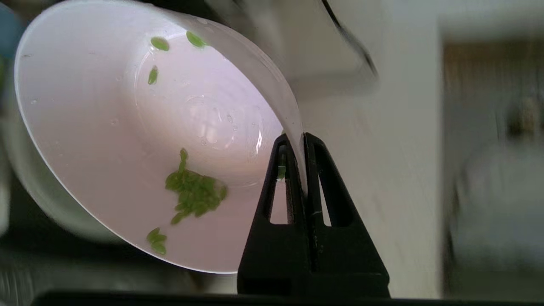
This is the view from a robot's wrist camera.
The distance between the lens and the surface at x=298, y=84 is 39 cm.
